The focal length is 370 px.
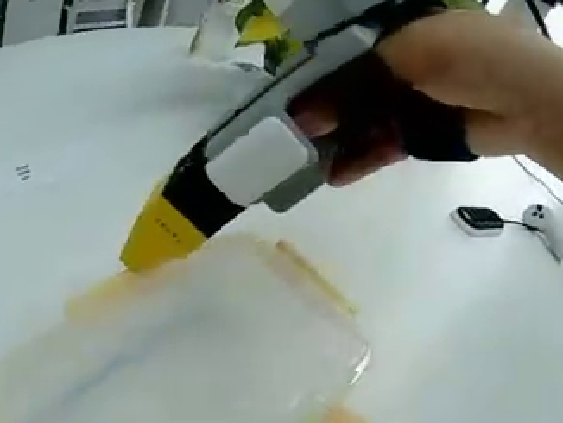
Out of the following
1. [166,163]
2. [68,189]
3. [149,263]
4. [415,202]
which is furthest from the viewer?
[415,202]

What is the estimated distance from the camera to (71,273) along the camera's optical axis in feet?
0.77

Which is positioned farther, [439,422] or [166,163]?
[166,163]

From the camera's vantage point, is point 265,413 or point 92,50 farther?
point 92,50

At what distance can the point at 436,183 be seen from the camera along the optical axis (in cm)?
56.4

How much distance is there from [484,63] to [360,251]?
27.5cm

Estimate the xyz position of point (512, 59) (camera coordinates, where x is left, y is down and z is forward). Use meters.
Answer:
(-0.066, -0.051, 0.089)

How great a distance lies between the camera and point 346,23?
107 millimetres

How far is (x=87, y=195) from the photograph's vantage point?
0.985ft

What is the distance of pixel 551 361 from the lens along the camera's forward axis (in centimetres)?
31.2

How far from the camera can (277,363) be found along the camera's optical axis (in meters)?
0.23

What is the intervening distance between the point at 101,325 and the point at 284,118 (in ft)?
0.62

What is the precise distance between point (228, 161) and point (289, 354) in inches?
6.88

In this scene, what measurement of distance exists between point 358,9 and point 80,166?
1.051 feet

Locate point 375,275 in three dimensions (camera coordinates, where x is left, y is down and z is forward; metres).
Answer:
(-0.088, 0.059, 0.332)

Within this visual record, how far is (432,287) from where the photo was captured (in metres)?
0.35

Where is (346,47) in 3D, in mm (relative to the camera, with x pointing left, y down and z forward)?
(-17, -49, 99)

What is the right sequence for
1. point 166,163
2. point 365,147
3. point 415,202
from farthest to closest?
point 415,202 > point 166,163 > point 365,147

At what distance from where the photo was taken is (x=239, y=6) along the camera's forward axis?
0.64 m

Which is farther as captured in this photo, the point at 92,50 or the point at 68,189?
the point at 92,50

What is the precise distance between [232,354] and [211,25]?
0.65 metres

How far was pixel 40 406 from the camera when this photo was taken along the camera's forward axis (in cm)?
15.6

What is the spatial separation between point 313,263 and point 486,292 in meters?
0.22
